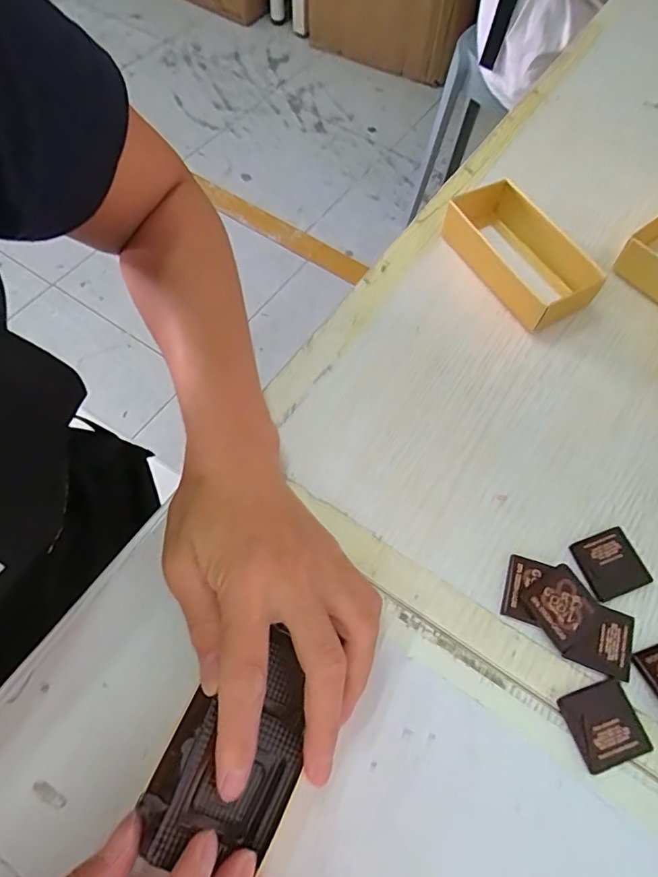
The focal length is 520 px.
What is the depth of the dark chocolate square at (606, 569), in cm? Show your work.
Edges: (594, 534), (626, 594)
Real span ≈ 3.8 cm
Span in pixels = √((626 - 594)² + (594 - 534)²) = 68 px
Depth = focal length × real span / span in pixels = 520 × 3.8 / 68 = 29.1 cm
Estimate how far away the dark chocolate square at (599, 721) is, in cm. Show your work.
Edges: (584, 686), (622, 763)
Real span ≈ 4.2 cm
Span in pixels = √((622 - 584)² + (763 - 686)²) = 86 px
Depth = focal length × real span / span in pixels = 520 × 4.2 / 86 = 25.4 cm
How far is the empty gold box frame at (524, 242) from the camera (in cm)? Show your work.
Edges: (465, 193), (574, 312)
Real span ≈ 11.9 cm
Span in pixels = √((574 - 465)² + (312 - 193)²) = 161 px
Depth = focal length × real span / span in pixels = 520 × 11.9 / 161 = 38.4 cm
